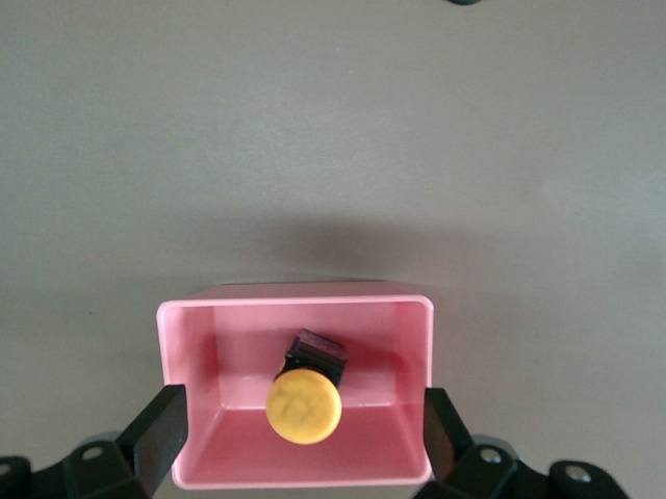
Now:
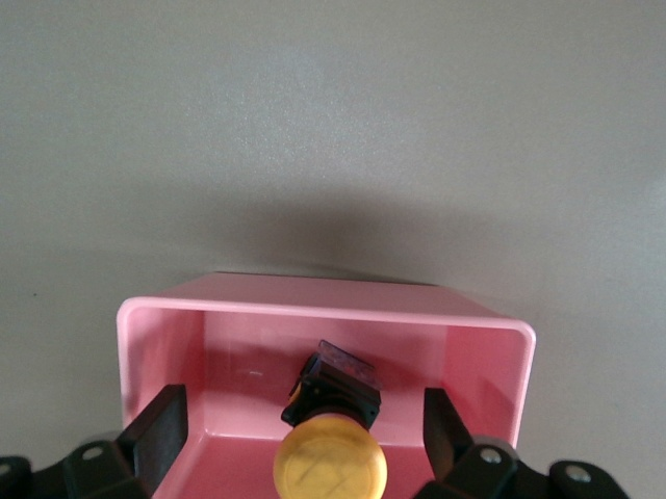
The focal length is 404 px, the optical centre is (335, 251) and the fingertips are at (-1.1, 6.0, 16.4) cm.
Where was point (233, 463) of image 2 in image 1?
[244, 426]
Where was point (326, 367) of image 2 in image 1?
[303, 345]
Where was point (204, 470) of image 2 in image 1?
[221, 435]
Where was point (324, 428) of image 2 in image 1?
[296, 376]
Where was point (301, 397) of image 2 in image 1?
[286, 366]
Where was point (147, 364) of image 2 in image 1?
[178, 352]
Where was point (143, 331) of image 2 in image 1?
[174, 324]
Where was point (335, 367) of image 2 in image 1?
[311, 345]
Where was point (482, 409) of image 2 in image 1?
[413, 366]
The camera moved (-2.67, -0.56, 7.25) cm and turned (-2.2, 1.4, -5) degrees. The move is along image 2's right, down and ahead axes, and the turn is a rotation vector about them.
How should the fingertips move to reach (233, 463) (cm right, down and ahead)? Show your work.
In image 1: (244, 426)
Lens distortion: small
With the camera's turn undone = (244, 426) rotated by (2.2, -1.4, 5) degrees = (221, 400)
Shift in y = 400 - 463 = -63 px
Pixels from centre = 400 - 251 = 149 px
Depth = (focal length × move down - pixels from centre × move ahead) / shift = (404 × (-0.56) - 149 × 7.25) / (-63) = (-226.24 - 1080.25) / (-63) = -1306.49 / (-63) = 20.7 cm
Right of the camera = (x - centre x) × depth / focal length = (233 - 335) × 20.7 / 404 = -5.2 cm
Down from the camera = (y - centre y) × depth / focal length = (463 - 251) × 20.7 / 404 = 10.9 cm
Offset = (right, down, depth) - fingertips = (-5.2, 10.9, 20.7) - (-1.1, 6.0, 16.4) = (-4.1, 4.9, 4.3) cm
Would closing now pinch that exact spot? no
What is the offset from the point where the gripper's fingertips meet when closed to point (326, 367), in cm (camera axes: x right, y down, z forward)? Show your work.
In image 1: (303, 345)
Lens distortion: small
With the camera's turn undone = (303, 345) rotated by (2.2, -1.4, 5) degrees = (286, 325)
Shift in y = 325 - 367 = -42 px
Pixels from centre = 325 - 251 = 74 px
Depth = (focal length × move down - pixels from centre × move ahead) / shift = (404 × (-0.56) - 74 × 7.25) / (-42) = (-226.24 - 536.5) / (-42) = -762.74 / (-42) = 18.2 cm
Right of the camera = (x - centre x) × depth / focal length = (326 - 335) × 18.2 / 404 = -0.4 cm
Down from the camera = (y - centre y) × depth / focal length = (367 - 251) × 18.2 / 404 = 5.2 cm
Offset = (right, down, depth) - fingertips = (-0.4, 5.2, 18.2) - (-1.1, 6.0, 16.4) = (0.7, -0.8, 1.8) cm
Would closing now pinch that exact spot? no
